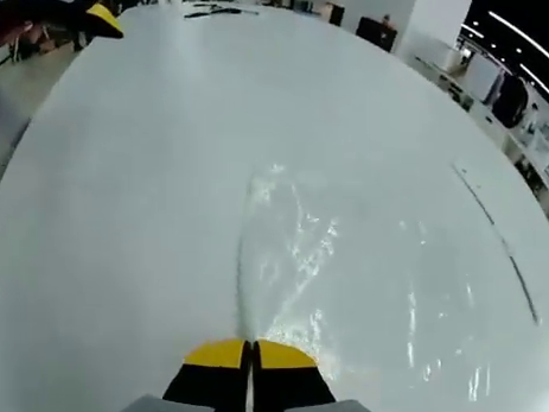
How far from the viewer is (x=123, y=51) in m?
0.36

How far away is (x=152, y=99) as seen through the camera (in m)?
0.25

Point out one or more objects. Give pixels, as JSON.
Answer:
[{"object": "clear zip bag", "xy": [343, 270]}]

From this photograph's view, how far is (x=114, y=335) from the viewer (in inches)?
3.98

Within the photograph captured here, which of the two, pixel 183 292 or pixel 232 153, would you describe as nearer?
pixel 183 292

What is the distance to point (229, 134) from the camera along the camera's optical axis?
0.23m

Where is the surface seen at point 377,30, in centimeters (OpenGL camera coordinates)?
(105.2, 170.9, -184.5)

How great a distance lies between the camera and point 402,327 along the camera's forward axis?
0.475 feet

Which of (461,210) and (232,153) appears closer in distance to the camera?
(232,153)

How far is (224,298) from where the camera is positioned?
0.436 ft

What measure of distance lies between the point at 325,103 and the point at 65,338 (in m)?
0.37

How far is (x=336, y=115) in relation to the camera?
307mm

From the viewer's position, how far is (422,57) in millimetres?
1908

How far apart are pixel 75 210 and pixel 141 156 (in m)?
0.07

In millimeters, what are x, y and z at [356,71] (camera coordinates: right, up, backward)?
(196, 311, -500)

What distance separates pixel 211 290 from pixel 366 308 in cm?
10.1

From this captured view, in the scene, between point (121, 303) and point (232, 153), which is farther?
point (232, 153)

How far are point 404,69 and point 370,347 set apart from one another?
1006 mm
